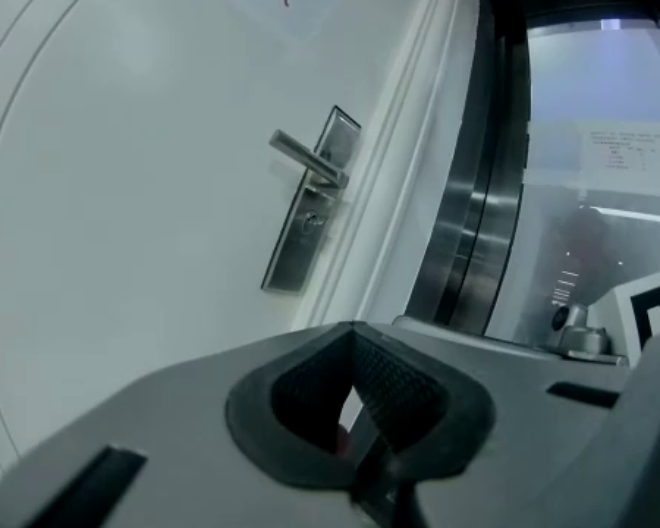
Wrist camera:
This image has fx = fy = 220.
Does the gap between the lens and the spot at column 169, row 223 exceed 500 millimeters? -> No
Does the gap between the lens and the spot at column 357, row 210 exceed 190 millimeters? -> Yes
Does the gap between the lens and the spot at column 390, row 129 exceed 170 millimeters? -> Yes
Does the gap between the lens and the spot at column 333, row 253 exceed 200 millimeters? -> Yes
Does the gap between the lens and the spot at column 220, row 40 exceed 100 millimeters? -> Yes
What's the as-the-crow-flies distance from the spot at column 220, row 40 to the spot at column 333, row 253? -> About 37.3 centimeters, straight-line.
